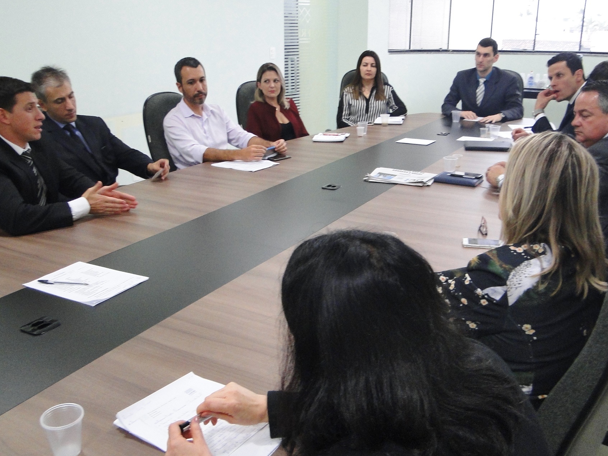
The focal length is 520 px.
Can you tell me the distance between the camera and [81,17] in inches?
146

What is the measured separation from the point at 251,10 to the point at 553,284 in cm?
470

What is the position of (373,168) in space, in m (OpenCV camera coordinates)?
(0.40, -0.34, 2.94)

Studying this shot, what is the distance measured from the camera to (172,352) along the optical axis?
125cm

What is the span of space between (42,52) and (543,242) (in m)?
3.47

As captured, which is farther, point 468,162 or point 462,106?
point 462,106

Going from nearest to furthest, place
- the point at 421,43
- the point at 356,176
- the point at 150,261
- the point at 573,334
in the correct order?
the point at 573,334, the point at 150,261, the point at 356,176, the point at 421,43

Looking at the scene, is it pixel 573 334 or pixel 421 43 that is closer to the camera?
pixel 573 334

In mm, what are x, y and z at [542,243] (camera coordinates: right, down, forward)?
(564, 38, 1216)

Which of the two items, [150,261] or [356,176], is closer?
[150,261]

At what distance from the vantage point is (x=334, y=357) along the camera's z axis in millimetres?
655

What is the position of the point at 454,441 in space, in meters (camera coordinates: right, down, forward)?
(0.19, 0.27, 0.64)

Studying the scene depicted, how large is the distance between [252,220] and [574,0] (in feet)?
17.8

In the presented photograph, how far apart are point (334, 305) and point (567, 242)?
803 mm

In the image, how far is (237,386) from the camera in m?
1.01

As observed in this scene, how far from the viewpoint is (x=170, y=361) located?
3.99ft

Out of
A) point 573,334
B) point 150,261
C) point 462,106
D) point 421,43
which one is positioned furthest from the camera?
point 421,43

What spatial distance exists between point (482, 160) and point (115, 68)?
9.13 ft

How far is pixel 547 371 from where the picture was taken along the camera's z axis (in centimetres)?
119

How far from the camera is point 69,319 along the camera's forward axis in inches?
55.2

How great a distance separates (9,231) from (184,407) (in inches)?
54.2

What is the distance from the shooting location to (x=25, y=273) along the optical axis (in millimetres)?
1693

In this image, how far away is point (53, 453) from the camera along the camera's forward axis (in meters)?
0.92
